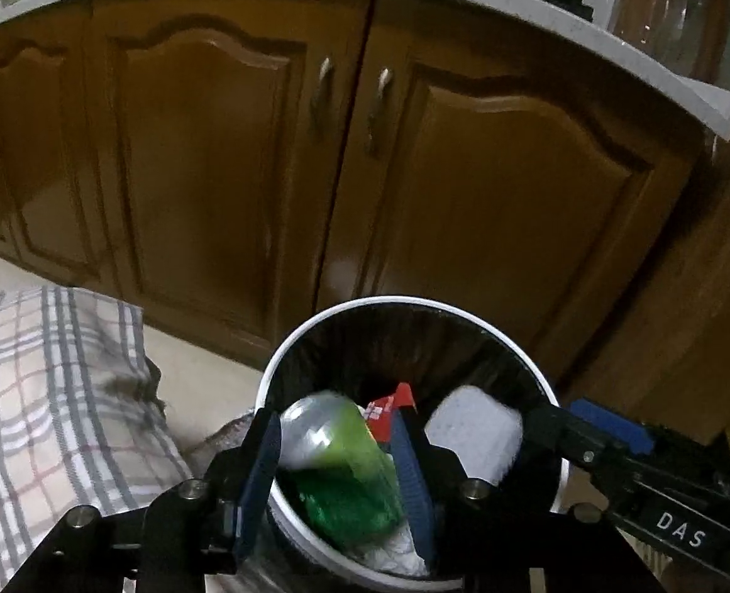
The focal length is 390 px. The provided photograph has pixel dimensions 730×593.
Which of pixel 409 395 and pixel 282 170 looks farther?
pixel 282 170

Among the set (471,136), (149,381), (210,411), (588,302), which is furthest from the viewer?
(210,411)

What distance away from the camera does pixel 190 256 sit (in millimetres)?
652

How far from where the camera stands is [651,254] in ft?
1.659

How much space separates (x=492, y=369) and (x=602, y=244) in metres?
0.317

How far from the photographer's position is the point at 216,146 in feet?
1.660

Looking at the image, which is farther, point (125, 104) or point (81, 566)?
point (125, 104)

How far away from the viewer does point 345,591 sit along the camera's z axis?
189 millimetres

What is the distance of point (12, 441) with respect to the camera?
14.9 cm

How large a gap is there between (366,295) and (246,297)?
0.225 meters

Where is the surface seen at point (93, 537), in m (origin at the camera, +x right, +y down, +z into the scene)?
(-0.055, 0.049, 0.054)

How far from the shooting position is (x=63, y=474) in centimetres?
14.5

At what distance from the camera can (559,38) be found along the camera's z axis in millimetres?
325

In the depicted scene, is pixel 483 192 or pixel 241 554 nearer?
pixel 241 554

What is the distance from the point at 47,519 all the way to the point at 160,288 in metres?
0.660

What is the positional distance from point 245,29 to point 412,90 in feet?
0.738

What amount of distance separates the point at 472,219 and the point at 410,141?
0.131 m

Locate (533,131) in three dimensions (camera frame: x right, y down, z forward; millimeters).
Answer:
(205, -199, 407)

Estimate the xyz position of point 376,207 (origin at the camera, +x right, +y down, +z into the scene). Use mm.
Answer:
(17, -121, 521)

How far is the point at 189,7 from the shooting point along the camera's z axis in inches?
14.78

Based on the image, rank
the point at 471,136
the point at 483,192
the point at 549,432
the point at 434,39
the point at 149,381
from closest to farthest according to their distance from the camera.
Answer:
the point at 549,432
the point at 149,381
the point at 434,39
the point at 471,136
the point at 483,192

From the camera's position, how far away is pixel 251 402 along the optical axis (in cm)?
76.3

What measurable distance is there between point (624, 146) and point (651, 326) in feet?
0.985
